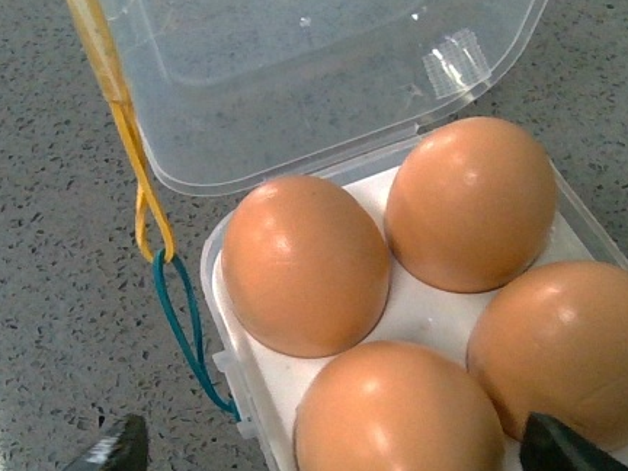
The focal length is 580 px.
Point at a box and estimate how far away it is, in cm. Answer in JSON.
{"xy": [339, 101], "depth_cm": 18.0}
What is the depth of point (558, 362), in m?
0.114
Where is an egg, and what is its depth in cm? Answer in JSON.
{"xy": [471, 205], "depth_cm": 13.6}
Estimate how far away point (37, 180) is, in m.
0.223
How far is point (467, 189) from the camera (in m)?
0.136
